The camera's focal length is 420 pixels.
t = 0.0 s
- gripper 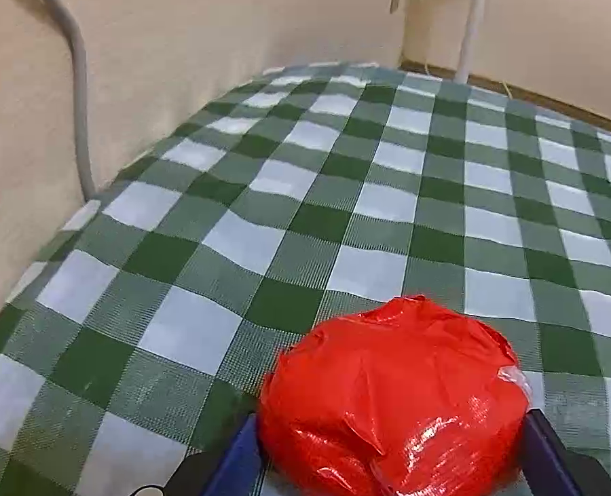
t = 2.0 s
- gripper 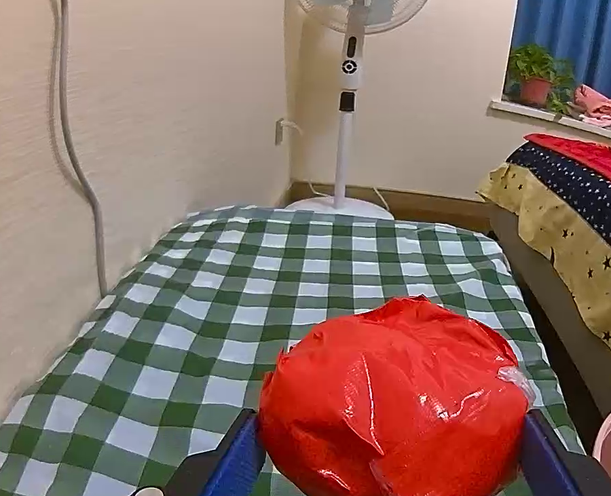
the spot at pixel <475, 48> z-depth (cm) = 136
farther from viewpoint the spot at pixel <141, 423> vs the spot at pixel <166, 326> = spot at pixel <166, 326>
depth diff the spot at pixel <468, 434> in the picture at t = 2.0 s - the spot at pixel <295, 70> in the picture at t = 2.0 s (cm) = -135
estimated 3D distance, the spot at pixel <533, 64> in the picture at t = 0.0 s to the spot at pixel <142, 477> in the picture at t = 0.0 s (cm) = 143
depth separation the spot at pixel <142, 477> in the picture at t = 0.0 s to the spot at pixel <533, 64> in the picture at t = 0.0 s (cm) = 100
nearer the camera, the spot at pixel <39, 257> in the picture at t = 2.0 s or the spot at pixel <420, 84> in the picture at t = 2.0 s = spot at pixel <39, 257> in the picture at t = 2.0 s
